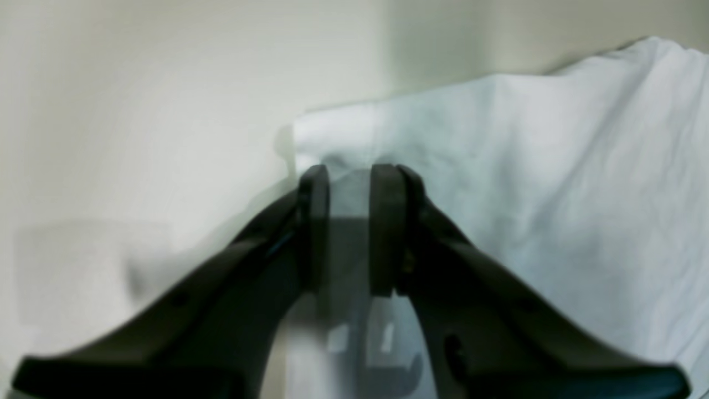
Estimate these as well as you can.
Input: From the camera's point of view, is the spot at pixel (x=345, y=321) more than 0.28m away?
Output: no
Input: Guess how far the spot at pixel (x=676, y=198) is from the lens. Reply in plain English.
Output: The camera sees the spot at pixel (x=676, y=198) at a depth of 0.174m.
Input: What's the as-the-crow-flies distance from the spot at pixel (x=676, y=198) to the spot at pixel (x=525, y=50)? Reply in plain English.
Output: The distance separating the spot at pixel (x=676, y=198) and the spot at pixel (x=525, y=50) is roughly 0.130m.
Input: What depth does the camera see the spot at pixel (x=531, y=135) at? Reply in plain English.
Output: The camera is separated from the spot at pixel (x=531, y=135) by 0.148m.
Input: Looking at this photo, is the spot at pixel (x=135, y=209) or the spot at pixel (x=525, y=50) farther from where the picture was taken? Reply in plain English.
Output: From the camera's viewpoint, the farther of the spot at pixel (x=135, y=209) and the spot at pixel (x=525, y=50) is the spot at pixel (x=525, y=50).
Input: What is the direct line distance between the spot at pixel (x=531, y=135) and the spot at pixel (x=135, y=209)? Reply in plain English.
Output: The distance separating the spot at pixel (x=531, y=135) and the spot at pixel (x=135, y=209) is roughly 0.179m.
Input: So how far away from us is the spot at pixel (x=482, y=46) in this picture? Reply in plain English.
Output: The camera is separated from the spot at pixel (x=482, y=46) by 0.142m.
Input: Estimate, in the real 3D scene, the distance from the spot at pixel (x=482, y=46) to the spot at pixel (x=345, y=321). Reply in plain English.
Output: A string stretched from the spot at pixel (x=482, y=46) to the spot at pixel (x=345, y=321) would measure 0.142m.
